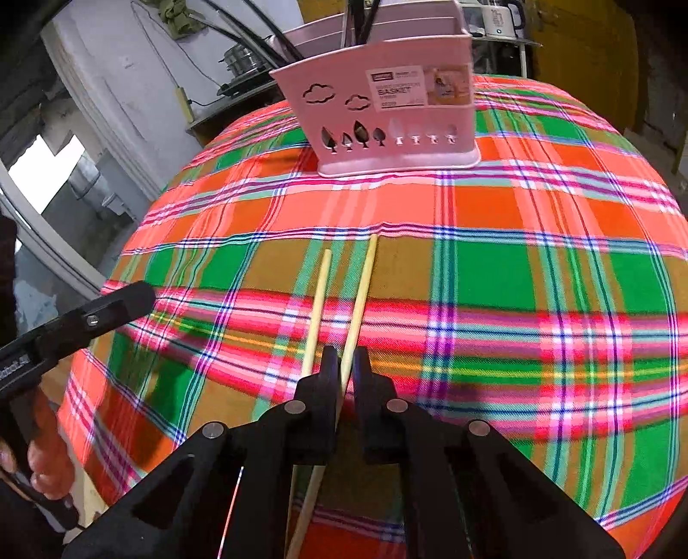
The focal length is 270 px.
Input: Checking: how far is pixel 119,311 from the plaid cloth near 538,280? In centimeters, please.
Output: 22.1
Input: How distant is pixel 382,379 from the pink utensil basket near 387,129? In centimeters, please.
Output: 17.6
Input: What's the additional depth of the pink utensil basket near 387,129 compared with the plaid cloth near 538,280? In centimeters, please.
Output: 6.0
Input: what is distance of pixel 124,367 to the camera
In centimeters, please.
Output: 18.0
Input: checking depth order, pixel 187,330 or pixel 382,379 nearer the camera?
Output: pixel 382,379
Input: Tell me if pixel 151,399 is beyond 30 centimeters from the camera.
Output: nope
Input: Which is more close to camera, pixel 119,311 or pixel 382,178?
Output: pixel 119,311
